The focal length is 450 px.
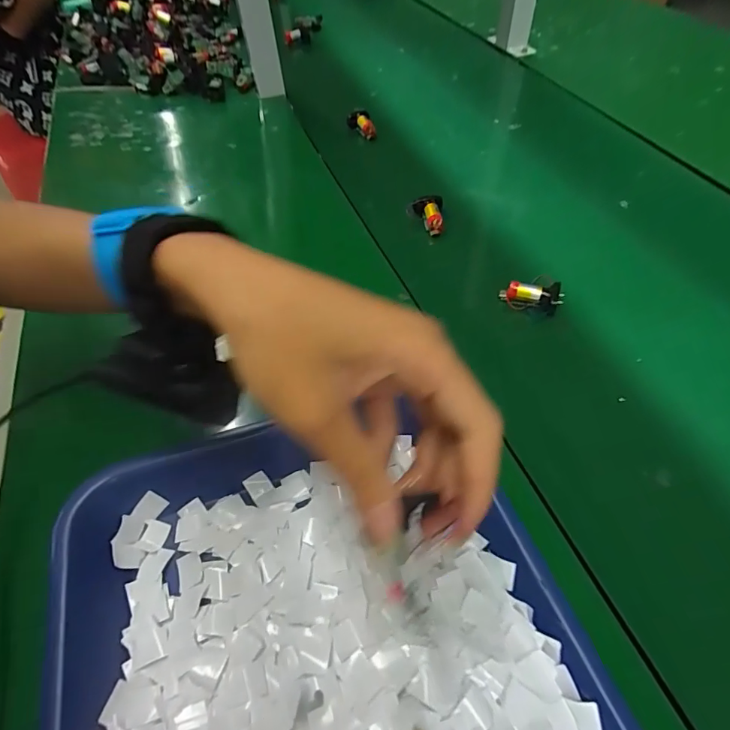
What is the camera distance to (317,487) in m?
0.298

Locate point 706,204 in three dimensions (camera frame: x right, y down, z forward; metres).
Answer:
(0.386, -0.181, 0.505)

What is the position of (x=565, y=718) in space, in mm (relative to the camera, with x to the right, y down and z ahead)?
(94, 165, 209)

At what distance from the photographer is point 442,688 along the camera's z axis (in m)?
0.213

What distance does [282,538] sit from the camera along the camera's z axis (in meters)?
0.275

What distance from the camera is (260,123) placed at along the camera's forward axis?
63.1 centimetres

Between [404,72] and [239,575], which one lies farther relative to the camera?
[404,72]

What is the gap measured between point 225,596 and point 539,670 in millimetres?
171

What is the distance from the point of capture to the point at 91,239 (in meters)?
0.210

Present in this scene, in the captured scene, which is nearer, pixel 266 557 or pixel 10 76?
pixel 266 557

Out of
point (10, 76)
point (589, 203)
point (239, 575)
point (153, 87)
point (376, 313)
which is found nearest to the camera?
point (376, 313)

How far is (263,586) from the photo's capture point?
0.259 metres

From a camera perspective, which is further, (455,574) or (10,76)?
(10,76)

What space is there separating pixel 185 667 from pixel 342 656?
81 mm

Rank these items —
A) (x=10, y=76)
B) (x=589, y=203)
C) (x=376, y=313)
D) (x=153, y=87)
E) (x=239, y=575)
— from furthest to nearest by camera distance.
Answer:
1. (x=10, y=76)
2. (x=153, y=87)
3. (x=589, y=203)
4. (x=239, y=575)
5. (x=376, y=313)

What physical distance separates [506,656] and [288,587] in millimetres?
120

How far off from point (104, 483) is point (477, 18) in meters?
1.271

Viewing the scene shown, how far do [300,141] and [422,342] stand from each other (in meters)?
0.551

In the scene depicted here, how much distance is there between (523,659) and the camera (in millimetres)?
220

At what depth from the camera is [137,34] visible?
764mm

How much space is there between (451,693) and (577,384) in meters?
0.257

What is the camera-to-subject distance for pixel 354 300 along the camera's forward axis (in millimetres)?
169

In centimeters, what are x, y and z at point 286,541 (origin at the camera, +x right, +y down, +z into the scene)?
(-4.8, 10.8, 27.3)
